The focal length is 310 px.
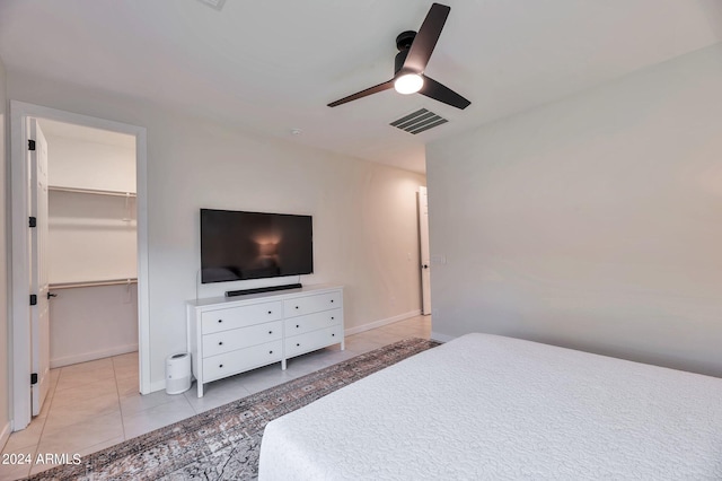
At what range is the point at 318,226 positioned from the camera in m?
4.11

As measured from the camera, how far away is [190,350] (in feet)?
9.65

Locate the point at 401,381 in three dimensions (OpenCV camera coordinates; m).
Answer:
(0.20, 0.70, 1.53)

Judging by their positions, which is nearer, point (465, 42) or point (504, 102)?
point (465, 42)

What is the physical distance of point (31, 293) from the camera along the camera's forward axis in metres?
2.31

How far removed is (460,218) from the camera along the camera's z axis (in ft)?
12.3

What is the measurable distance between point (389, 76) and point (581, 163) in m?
1.93

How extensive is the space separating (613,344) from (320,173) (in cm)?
360

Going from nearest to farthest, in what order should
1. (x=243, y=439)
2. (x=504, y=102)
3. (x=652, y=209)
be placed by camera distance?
(x=243, y=439) < (x=652, y=209) < (x=504, y=102)

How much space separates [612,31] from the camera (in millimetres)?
2049

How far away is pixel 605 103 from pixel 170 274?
167 inches

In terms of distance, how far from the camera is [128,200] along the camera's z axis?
3889mm

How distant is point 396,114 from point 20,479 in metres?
3.78

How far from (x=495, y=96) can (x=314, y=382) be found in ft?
10.4

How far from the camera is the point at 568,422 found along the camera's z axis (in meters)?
1.16

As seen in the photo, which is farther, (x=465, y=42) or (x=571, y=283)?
(x=571, y=283)

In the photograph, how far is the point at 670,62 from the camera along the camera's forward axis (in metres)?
2.39

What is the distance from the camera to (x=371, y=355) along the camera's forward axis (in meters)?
3.54

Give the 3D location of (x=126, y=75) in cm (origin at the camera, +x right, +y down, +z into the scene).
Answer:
(-182, -128, 238)

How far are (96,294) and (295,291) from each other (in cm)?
248

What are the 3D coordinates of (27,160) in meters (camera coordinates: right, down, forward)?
(-2.50, -0.60, 2.30)

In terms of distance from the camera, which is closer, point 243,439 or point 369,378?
point 369,378

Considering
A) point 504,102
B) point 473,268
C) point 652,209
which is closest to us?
point 652,209
